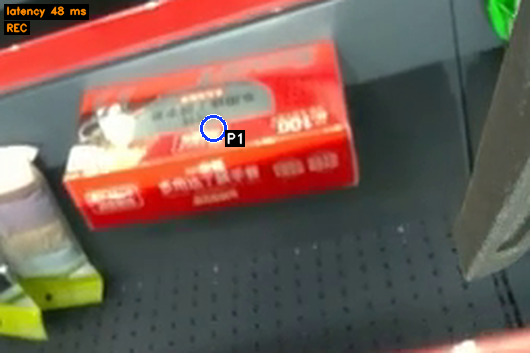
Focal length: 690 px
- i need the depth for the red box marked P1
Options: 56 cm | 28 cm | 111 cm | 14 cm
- 56 cm
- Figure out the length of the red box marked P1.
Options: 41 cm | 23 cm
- 23 cm
